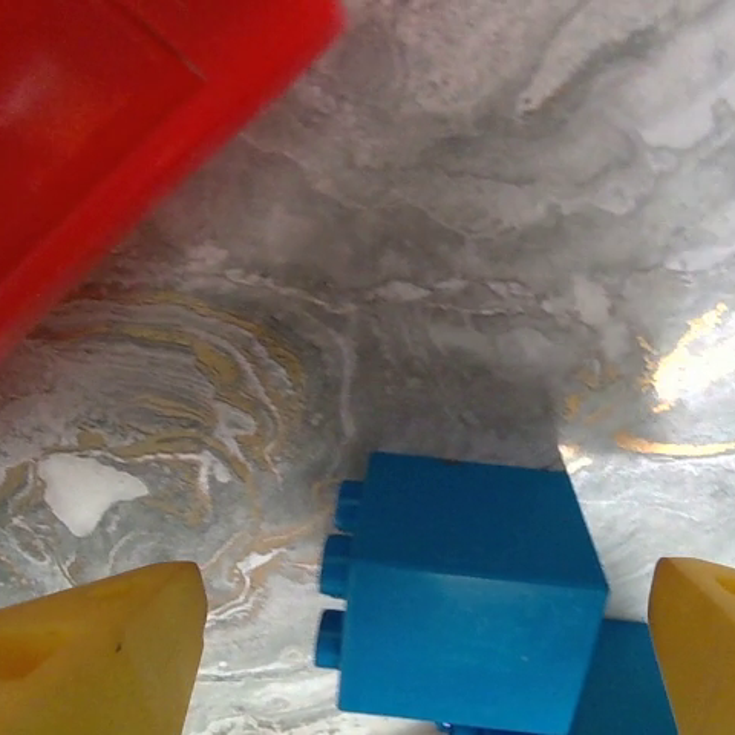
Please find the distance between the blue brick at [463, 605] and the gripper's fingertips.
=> 0.3 in
